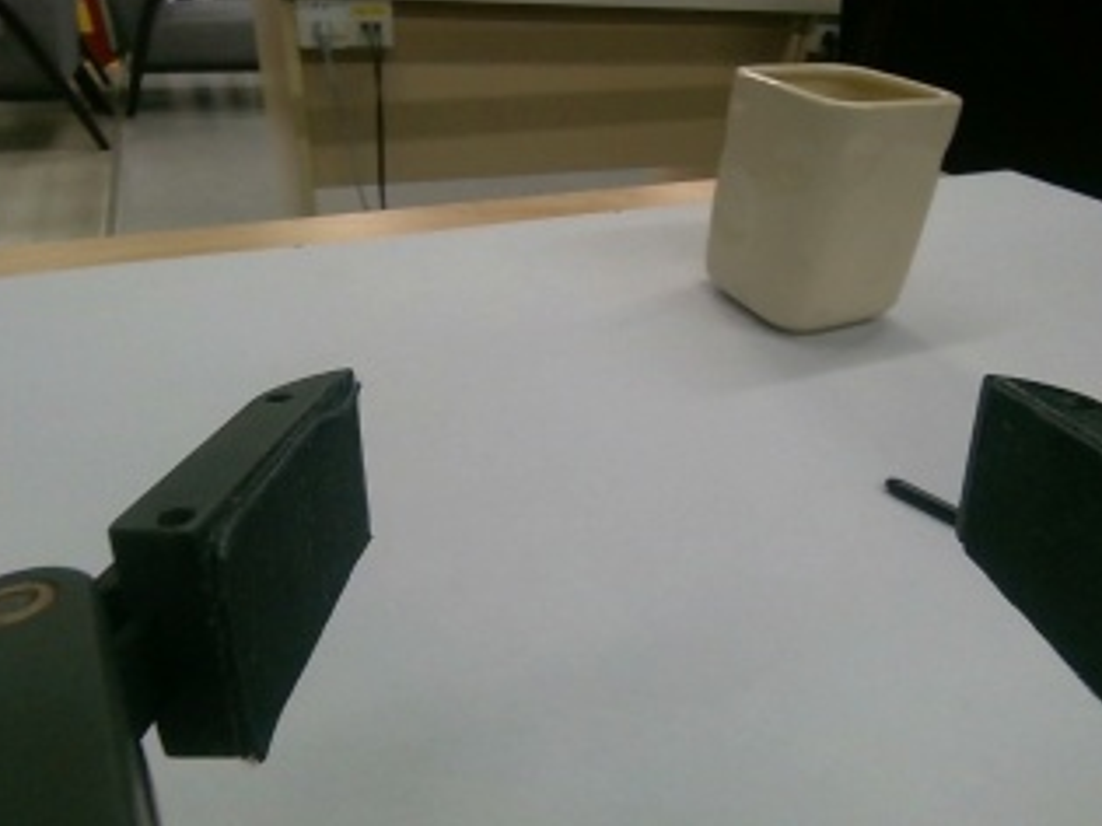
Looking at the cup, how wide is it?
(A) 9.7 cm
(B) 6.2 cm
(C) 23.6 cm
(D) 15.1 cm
A
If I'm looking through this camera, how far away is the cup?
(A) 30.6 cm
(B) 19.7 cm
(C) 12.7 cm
A
